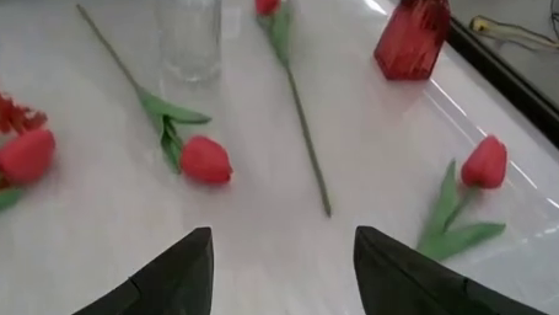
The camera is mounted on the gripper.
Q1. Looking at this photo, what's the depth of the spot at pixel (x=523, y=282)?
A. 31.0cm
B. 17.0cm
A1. A

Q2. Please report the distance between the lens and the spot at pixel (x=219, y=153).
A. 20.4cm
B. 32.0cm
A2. B

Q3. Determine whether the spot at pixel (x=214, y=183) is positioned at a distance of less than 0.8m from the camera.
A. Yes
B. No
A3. A

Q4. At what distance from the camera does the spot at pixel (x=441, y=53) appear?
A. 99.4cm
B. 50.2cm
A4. B

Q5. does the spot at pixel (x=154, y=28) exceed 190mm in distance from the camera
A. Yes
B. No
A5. A

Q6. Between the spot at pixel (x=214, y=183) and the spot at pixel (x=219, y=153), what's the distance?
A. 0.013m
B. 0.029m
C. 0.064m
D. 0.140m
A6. B

